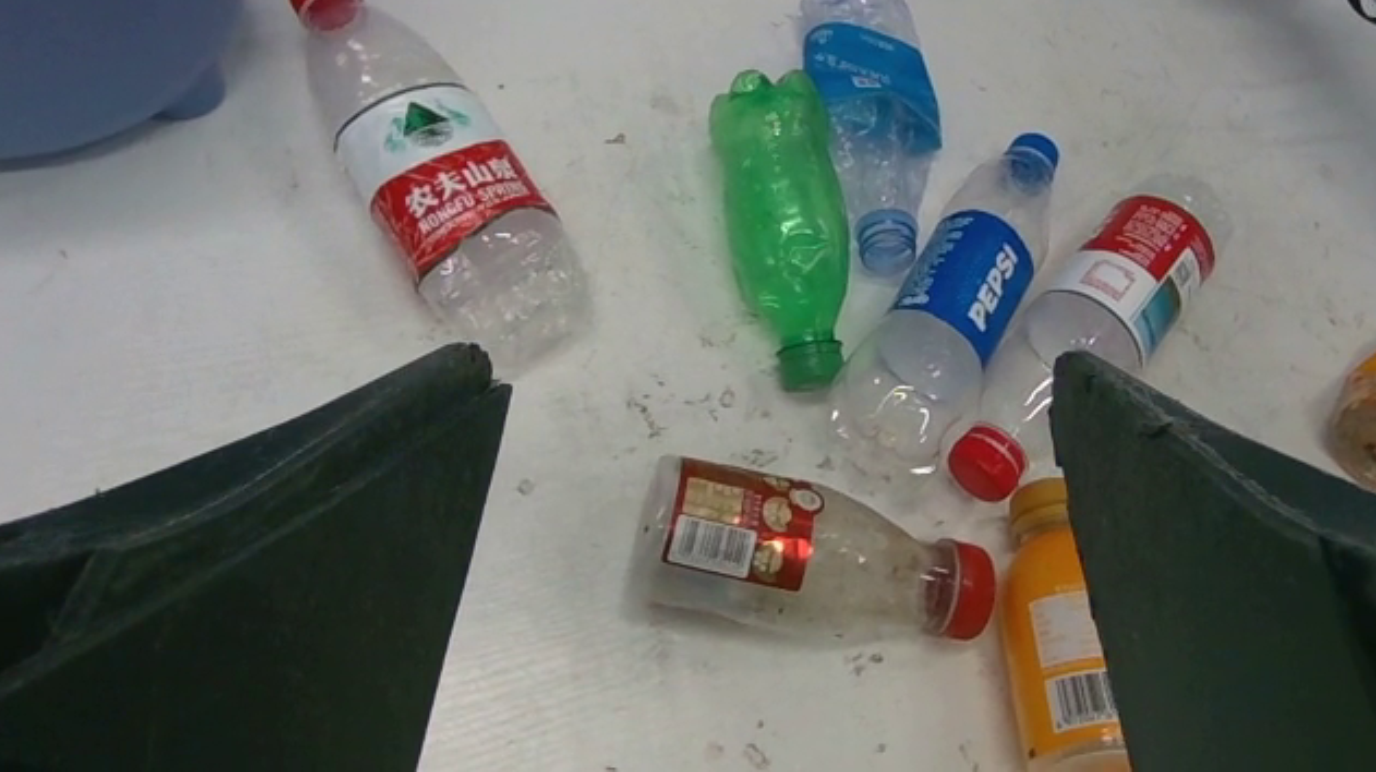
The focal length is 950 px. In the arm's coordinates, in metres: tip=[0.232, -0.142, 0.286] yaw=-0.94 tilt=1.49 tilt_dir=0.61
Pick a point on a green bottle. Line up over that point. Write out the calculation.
Green bottle: at (770, 129)
Going straight down, the gripper lands at: (612, 686)
Gap right in the image ≈ 0.040 m
Gap up in the image ≈ 0.247 m
Image right, in the arm's axes = (cos(yaw), sin(yaw)) = (cos(-0.94), sin(-0.94)) = (0.590, -0.808)
Image up, in the arm's axes = (-sin(yaw), cos(yaw)) = (0.808, 0.590)
Move = gap right × image right + gap up × image up = 0.040 × (0.590, -0.808) + 0.247 × (0.808, 0.590) = (0.223, 0.113) m
New position = tip + move = (0.232, -0.142) + (0.223, 0.113) = (0.455, -0.029) m
Distance to move = √(0.223² + 0.113²) = 0.250 m
Already lined up (within 0.02 m)? 0.250 ≥ 0.02, so no
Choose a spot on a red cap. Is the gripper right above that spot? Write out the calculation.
Red cap: at (982, 456)
Going straight down, the gripper lands at: (612, 686)
Gap right in the image ≈ 0.147 m
Gap up in the image ≈ 0.096 m
Image right, in the arm's axes = (cos(yaw), sin(yaw)) = (cos(-0.94), sin(-0.94)) = (0.590, -0.808)
Image up, in the arm's axes = (-sin(yaw), cos(yaw)) = (0.808, 0.590)
Move = gap right × image right + gap up × image up = 0.147 × (0.590, -0.808) + 0.096 × (0.808, 0.590) = (0.164, -0.062) m
New position = tip + move = (0.232, -0.142) + (0.164, -0.062) = (0.396, -0.204) m
Distance to move = √(0.164² + (-0.062)²) = 0.175 m
Lined up (within 0.02 m)? 0.175 ≥ 0.02, so no
